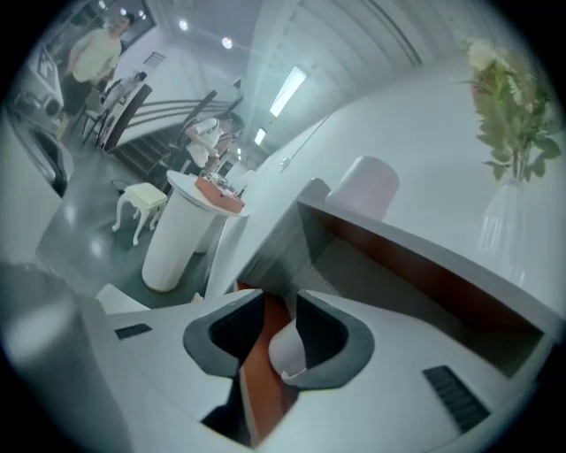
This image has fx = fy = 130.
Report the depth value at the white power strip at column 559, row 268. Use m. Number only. not visible
Camera distance of the spot at column 339, row 111? Use m. Number only. 1.020
Any cup in view? yes
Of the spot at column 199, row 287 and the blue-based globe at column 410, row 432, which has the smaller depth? not in view
What's the distance from my viewpoint to the spot at column 256, row 235? Use m. Number only. 0.798
